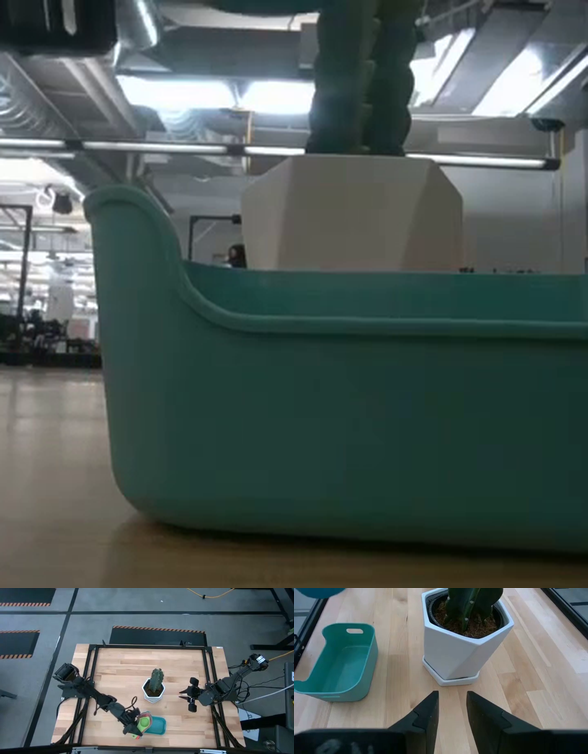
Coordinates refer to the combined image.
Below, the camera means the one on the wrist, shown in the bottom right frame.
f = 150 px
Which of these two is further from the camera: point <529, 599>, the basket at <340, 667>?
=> point <529, 599>
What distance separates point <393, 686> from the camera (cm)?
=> around 29.6 centimeters
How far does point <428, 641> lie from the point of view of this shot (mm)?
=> around 223 millimeters
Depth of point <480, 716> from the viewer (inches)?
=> around 3.0 inches
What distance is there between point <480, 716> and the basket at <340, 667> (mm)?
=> around 332 millimeters
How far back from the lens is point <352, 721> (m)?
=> around 0.255 meters
